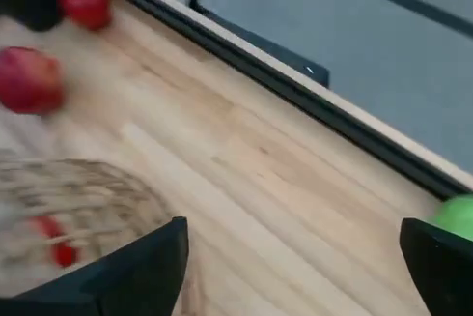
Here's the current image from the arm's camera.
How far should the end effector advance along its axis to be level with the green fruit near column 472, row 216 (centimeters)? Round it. 12 cm forward.
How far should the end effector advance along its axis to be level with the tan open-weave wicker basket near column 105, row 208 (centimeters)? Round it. 22 cm forward.
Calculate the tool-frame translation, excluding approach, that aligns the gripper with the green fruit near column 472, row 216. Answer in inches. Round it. Shift 6 in right and 2 in down.
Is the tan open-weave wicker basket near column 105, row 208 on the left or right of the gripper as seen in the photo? Looks like left.
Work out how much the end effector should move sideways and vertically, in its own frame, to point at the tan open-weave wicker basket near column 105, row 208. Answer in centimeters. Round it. It's 19 cm left and 10 cm down.
